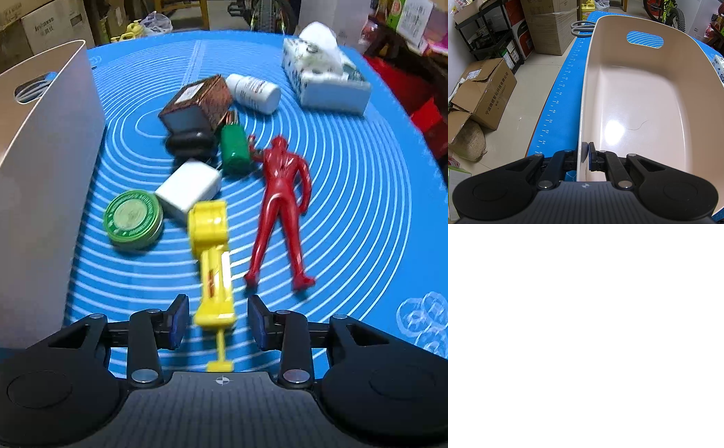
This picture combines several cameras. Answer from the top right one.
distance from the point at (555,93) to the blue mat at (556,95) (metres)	0.007
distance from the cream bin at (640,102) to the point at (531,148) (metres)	0.210
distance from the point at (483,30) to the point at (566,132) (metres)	0.973
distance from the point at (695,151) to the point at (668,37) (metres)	0.226
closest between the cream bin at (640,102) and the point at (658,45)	cream bin at (640,102)
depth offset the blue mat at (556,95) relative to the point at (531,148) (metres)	0.046
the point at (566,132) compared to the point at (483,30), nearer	point at (566,132)
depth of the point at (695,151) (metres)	0.178
